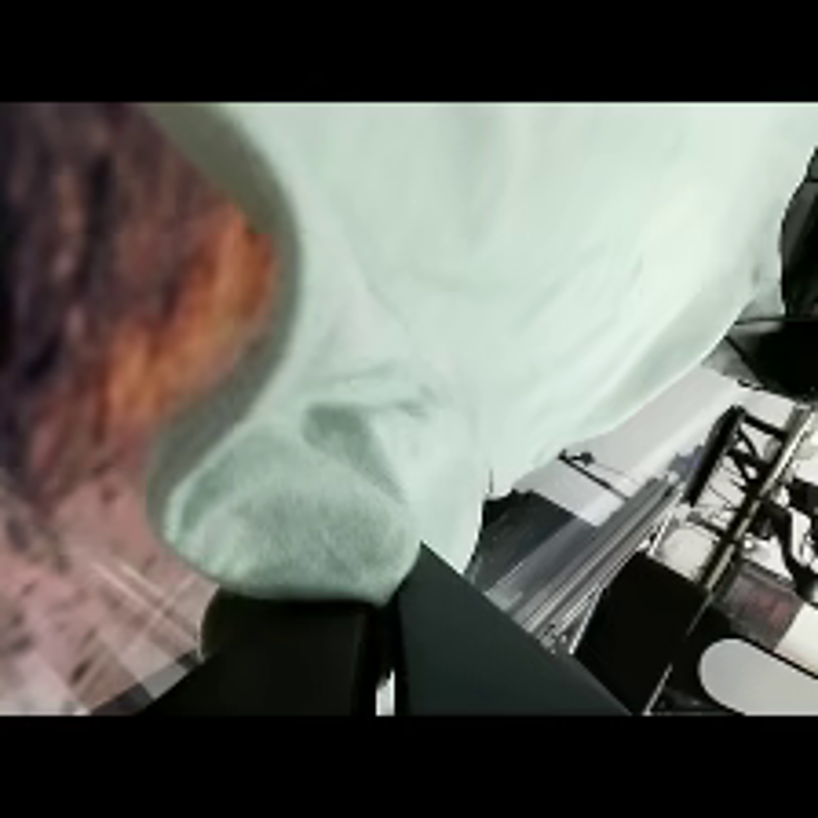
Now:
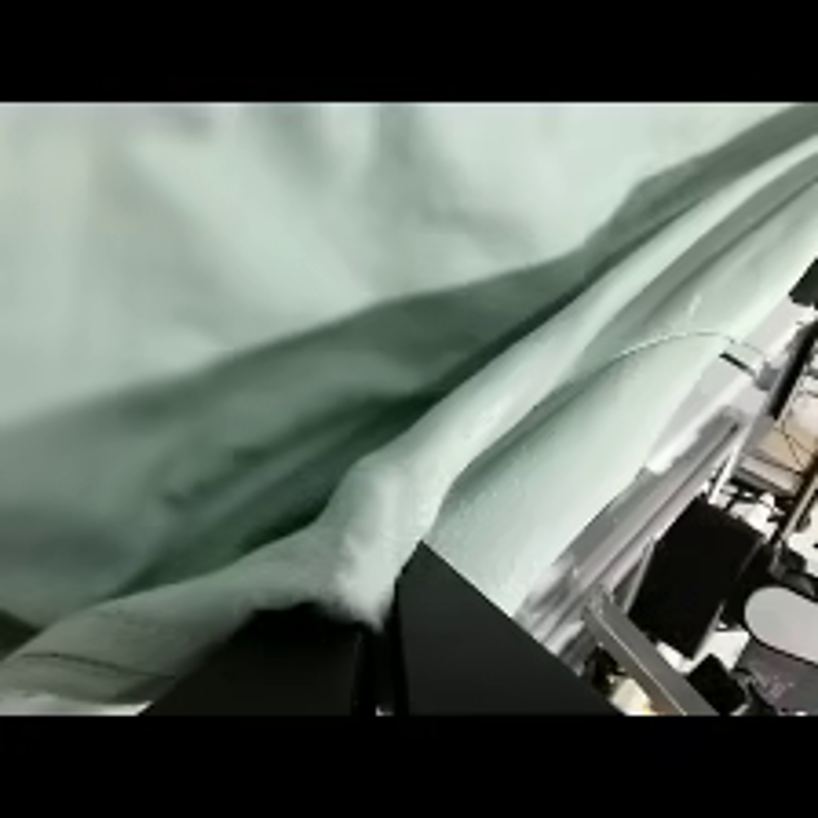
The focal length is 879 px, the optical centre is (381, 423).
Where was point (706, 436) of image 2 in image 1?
[641, 496]
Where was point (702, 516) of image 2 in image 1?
[646, 572]
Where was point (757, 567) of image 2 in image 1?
[708, 625]
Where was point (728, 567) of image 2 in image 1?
[677, 625]
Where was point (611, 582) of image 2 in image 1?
[561, 623]
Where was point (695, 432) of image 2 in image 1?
[638, 482]
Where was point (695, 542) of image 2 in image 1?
[639, 598]
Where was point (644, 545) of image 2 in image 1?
[590, 593]
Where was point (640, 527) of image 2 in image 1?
[587, 572]
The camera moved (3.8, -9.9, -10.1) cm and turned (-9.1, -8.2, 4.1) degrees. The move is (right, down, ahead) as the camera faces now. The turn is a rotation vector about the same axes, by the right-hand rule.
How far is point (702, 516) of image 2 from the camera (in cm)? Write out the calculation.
Match in image 1: (646, 572)
Lens distortion: small
Without the rotation = (646, 572) rotated by (9.1, 8.2, -4.1) degrees = (792, 411)
Disparity in y = 411 − 516 = -105 px
Pixels from centre = 411 − 423 = -12 px
Depth = (focal length × move down − pixels from centre × move ahead) ÷ disparity = (879 × (-9.9) − (-12) × (-10.1)) ÷ (-105) = (-8702.1 − 121.2) ÷ (-105) = -8823.3 ÷ (-105) = 84.0 cm
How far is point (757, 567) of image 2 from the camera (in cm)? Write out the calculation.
Match in image 1: (708, 625)
Lens distortion: small
Without the rotation = (708, 625) rotated by (9.1, 8.2, -4.1) degrees = (861, 461)
Disparity in y = 461 − 567 = -106 px
Pixels from centre = 461 − 423 = 38 px
Depth = (focal length × move down − pixels from centre × move ahead) ÷ disparity = (879 × (-9.9) − 38 × (-10.1)) ÷ (-106) = (-8702.1 − (-383.8)) ÷ (-106) = -8318.3 ÷ (-106) = 78.5 cm
